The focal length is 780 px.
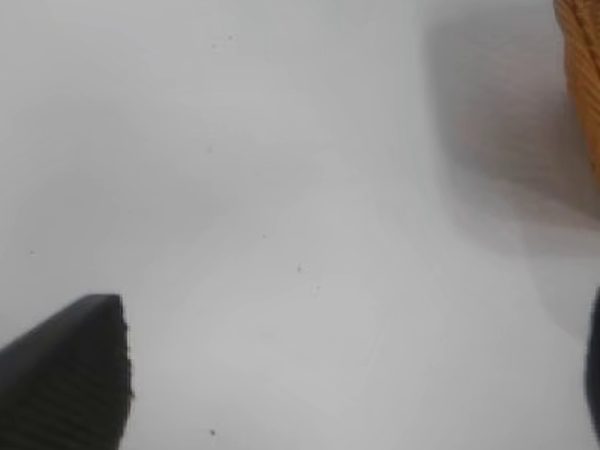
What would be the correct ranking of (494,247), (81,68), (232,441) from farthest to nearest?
(81,68)
(494,247)
(232,441)

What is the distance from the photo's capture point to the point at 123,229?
0.445 meters

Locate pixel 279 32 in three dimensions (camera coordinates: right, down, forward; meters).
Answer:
(-0.014, -0.135, 0.545)

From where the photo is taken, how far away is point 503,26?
1.795 ft

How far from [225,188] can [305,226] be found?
0.178 ft

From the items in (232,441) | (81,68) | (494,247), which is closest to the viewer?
(232,441)

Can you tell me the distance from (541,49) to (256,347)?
0.973ft

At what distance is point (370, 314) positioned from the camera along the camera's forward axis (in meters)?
0.409

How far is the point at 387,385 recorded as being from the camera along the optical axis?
0.385m

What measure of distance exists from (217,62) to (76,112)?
95 mm

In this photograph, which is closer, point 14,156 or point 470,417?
point 470,417

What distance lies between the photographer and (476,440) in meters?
0.368

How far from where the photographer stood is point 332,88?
51.2cm

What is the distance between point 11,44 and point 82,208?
0.511 ft

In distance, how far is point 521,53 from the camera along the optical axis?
529mm

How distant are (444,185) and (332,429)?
6.42 inches

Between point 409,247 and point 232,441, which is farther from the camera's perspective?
point 409,247

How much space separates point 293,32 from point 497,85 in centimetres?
14.7

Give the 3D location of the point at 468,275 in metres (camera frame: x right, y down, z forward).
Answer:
(0.092, 0.027, 0.422)

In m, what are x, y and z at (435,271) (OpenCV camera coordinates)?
(0.074, 0.026, 0.424)

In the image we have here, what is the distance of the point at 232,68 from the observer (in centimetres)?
52.3

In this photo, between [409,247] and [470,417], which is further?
[409,247]

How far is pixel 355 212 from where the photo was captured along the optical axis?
449 mm
